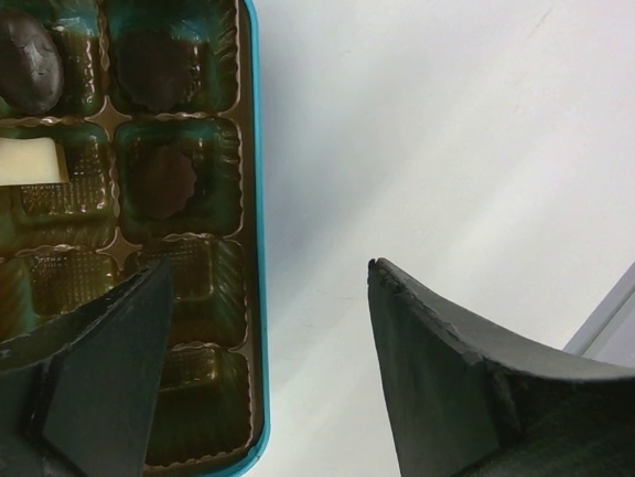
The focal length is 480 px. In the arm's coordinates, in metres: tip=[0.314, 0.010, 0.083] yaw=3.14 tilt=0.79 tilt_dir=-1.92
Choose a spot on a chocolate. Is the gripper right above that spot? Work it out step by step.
Chocolate: at (21, 57)
Going straight down, the gripper lands at: (254, 255)
Gap right in the image ≈ -0.072 m
Gap up in the image ≈ 0.066 m
Image right, in the arm's axes = (cos(yaw), sin(yaw)) = (cos(3.14), sin(3.14)) = (-1.000, 0.002)
Image up, in the arm's axes = (-sin(yaw), cos(yaw)) = (-0.002, -1.000)
Move = gap right · image right + gap up · image up = -0.072 · (-1.000, 0.002) + 0.066 · (-0.002, -1.000) = (0.072, -0.066) m
Target = tip + move = (0.314, 0.010) + (0.072, -0.066) = (0.386, -0.056) m
Distance to move = √(0.072² + (-0.066)²) = 0.098 m
Lined up (within 0.02 m)? 0.098 ≥ 0.02, so no
